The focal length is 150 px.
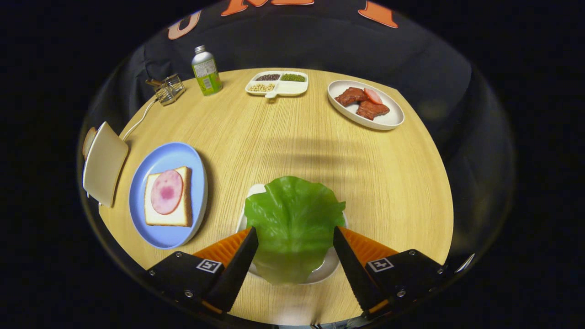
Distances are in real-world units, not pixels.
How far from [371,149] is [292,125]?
158 millimetres

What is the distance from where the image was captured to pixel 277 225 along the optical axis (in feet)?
0.502

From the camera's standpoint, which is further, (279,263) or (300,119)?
(300,119)

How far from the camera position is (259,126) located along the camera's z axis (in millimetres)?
269

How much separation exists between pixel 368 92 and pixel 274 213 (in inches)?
14.59

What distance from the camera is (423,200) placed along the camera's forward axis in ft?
0.679

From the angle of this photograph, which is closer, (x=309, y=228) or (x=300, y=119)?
(x=309, y=228)

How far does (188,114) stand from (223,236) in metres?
0.353

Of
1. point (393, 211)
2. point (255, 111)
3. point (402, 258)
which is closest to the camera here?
point (402, 258)

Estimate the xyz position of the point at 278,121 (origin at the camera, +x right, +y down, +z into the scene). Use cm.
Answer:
(-3.7, -10.9, 27.8)

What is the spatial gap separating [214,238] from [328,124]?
0.994 feet

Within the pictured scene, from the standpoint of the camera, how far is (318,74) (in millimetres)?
416

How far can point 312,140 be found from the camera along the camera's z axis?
0.258 m

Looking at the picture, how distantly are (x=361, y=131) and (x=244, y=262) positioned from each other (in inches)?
12.12

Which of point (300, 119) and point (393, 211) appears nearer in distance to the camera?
point (393, 211)

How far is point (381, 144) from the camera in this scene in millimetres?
263

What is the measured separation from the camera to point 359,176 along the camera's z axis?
0.226m

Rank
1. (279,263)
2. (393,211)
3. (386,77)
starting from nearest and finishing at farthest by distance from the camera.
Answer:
(279,263) → (393,211) → (386,77)

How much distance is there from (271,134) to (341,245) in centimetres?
22.8

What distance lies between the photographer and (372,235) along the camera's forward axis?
0.591 ft

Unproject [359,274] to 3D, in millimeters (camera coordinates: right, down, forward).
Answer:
(39, 75, 65)

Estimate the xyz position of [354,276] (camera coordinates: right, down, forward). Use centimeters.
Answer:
(3.9, 8.3, 7.1)

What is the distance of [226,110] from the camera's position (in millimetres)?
295
